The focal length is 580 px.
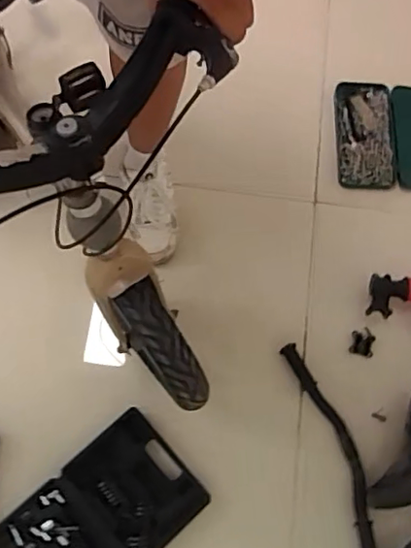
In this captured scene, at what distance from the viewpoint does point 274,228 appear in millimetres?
1191

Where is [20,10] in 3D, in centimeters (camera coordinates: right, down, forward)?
(-40.1, -58.0, 126.4)

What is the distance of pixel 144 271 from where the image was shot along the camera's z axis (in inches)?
33.02

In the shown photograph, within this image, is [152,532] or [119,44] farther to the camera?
[152,532]

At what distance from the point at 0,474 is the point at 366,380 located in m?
0.67

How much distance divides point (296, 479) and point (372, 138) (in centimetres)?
70.4

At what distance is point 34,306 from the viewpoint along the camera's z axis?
107.4 cm

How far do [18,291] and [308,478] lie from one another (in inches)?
24.45

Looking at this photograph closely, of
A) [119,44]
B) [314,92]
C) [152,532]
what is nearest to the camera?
[119,44]

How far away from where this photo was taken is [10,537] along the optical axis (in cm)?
98.6

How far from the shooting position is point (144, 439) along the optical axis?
103.3 cm

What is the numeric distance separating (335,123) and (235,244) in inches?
13.53

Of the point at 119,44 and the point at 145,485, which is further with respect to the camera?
the point at 145,485

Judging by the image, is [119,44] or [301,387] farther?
[301,387]

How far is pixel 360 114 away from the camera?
48.10 inches

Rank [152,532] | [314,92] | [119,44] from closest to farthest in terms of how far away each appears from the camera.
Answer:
[119,44] → [152,532] → [314,92]

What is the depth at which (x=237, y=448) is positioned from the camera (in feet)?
3.54

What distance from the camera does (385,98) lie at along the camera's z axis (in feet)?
4.04

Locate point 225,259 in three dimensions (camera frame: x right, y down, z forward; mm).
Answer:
(44, -33, 1197)

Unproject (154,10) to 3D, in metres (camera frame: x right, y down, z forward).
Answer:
(-0.050, -0.265, 0.572)

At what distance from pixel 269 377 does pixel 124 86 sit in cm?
69.6

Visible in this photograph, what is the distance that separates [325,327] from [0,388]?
59.7 cm

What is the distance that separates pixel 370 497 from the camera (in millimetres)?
987
